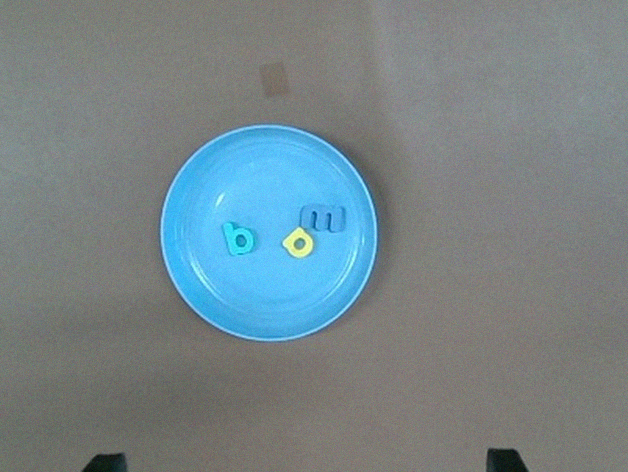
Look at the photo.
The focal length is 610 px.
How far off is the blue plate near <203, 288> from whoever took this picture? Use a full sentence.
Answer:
The camera is separated from the blue plate near <203, 288> by 57.8 centimetres.
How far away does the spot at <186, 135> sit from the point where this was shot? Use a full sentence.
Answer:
In this image, the depth of the spot at <186, 135> is roughly 57.7 centimetres.
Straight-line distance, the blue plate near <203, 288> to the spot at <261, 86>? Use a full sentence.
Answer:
Taking depth into account, the blue plate near <203, 288> and the spot at <261, 86> are 19.6 centimetres apart.
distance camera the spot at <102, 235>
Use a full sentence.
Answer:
The spot at <102, 235> appears at a camera distance of 59.1 centimetres.
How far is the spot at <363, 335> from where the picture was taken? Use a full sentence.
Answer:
The spot at <363, 335> sits 58.3 centimetres from the camera.
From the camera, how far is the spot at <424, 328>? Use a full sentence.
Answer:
In camera coordinates, the spot at <424, 328> has a depth of 57.8 centimetres.
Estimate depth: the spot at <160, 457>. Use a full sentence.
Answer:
In camera coordinates, the spot at <160, 457> has a depth of 60.8 centimetres.
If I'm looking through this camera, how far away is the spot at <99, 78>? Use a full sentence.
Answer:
The camera's distance to the spot at <99, 78> comes out to 57.7 centimetres.
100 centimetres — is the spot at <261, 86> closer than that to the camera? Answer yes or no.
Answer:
yes
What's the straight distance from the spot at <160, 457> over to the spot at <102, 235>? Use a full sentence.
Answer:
distance from the spot at <160, 457> to the spot at <102, 235> is roughly 22.6 centimetres
